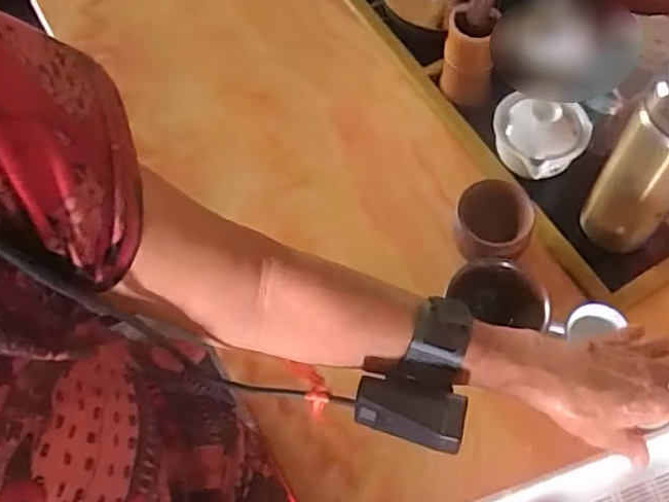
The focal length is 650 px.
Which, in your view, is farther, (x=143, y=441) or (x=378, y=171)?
(x=378, y=171)

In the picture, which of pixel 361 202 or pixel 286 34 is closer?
pixel 361 202

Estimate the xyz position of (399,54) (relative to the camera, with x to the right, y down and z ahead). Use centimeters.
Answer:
(7.1, -21.4, 70.8)

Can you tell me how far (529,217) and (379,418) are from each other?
0.791 ft

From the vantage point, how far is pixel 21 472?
0.871 ft

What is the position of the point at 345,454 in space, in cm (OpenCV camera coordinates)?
(1.0, 17.3, 55.7)

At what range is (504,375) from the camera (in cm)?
41.9

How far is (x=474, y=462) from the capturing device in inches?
21.53

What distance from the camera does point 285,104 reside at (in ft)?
2.26

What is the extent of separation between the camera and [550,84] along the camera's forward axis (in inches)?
24.87

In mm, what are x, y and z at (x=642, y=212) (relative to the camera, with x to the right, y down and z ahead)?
(262, -33, 543)

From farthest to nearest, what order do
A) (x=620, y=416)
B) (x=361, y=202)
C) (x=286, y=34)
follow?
(x=286, y=34) > (x=361, y=202) > (x=620, y=416)

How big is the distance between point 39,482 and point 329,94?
504 millimetres

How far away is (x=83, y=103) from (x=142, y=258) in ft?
0.25

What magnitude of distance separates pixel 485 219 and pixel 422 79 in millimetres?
205

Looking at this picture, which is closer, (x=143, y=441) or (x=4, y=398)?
(x=4, y=398)

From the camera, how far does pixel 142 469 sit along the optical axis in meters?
0.33

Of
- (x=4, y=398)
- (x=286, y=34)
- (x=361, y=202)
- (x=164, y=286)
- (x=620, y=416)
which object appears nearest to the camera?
(x=4, y=398)

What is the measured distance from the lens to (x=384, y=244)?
64.2 cm

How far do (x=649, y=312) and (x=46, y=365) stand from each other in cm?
50.5

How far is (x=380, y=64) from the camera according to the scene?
0.70 meters

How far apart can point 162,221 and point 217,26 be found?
48.6 centimetres

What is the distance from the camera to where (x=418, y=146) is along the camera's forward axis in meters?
0.66
